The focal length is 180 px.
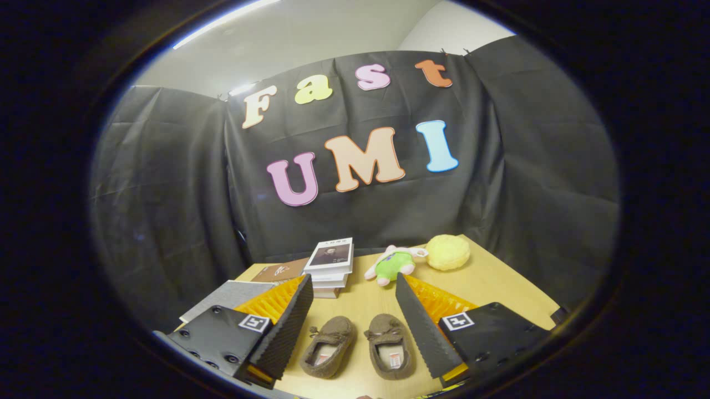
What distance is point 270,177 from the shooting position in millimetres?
966

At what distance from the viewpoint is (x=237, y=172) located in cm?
93.0

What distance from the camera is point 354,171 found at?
90.9 centimetres

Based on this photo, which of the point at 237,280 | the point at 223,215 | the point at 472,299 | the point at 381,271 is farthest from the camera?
the point at 223,215

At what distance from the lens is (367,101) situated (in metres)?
0.818

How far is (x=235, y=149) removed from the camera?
0.915m

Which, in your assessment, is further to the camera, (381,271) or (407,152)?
(407,152)

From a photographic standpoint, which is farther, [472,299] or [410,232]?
[410,232]

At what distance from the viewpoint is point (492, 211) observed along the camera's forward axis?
749mm

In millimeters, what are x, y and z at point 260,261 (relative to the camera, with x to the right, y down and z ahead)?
(-655, 423, 1034)

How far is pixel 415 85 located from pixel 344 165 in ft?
2.199

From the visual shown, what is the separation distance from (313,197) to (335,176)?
0.175 meters

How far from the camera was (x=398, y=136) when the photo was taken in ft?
2.734

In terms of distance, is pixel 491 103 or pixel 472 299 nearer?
pixel 472 299

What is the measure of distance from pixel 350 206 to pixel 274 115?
79.8 centimetres

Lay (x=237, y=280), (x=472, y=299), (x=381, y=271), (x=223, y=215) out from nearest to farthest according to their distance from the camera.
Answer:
(x=472, y=299), (x=381, y=271), (x=237, y=280), (x=223, y=215)

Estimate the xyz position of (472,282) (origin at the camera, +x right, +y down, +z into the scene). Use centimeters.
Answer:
(36.0, 27.8, 45.0)

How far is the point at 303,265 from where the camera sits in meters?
0.681

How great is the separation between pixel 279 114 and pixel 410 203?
962mm

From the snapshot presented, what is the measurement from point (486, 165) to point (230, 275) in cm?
155.2

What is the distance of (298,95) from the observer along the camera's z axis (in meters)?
0.855

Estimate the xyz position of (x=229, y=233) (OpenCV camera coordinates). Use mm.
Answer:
(-783, 188, 889)

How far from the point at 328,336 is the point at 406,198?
0.763 m
